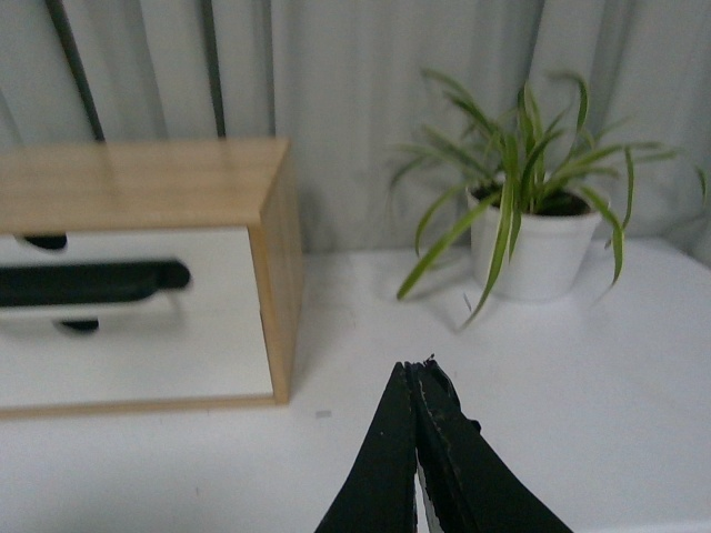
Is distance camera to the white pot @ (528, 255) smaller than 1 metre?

Yes.

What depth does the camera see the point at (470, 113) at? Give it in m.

The camera is 0.579 metres from the point at (470, 113).

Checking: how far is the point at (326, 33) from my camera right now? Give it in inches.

21.0 inches.

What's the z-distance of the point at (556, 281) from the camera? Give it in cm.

The camera is 55.9 centimetres from the point at (556, 281).

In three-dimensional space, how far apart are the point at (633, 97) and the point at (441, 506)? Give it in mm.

They're about 650 millimetres apart.

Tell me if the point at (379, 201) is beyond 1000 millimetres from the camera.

No.

